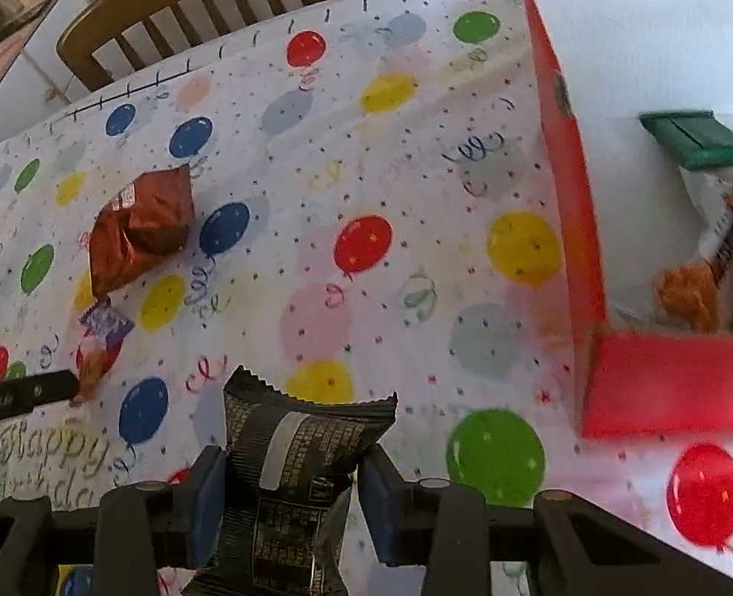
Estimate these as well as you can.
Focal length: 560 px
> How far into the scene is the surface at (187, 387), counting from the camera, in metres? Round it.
About 0.32 m from the camera.
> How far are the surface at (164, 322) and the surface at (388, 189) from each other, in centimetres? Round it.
It comes to 17 cm.
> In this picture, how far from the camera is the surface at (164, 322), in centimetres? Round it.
It's roughly 35 cm from the lens.
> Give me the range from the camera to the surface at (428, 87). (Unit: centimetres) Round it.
Maybe 39 cm.
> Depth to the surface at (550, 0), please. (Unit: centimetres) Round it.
Approximately 26 cm.
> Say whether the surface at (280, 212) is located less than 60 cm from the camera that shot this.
yes
